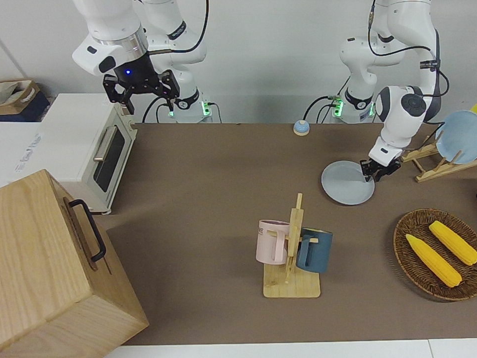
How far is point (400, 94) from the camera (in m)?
0.834
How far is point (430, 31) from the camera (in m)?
0.827
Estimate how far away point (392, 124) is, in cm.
84.1
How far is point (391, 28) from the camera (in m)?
0.852
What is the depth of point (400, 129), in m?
0.828
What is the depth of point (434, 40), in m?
0.839
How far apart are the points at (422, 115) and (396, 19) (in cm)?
27.3
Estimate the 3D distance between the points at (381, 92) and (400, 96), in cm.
8.3
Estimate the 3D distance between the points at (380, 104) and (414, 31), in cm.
20.4
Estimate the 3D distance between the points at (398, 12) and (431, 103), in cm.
26.4
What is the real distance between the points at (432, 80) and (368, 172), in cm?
34.0
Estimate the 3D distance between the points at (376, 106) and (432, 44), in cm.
21.5
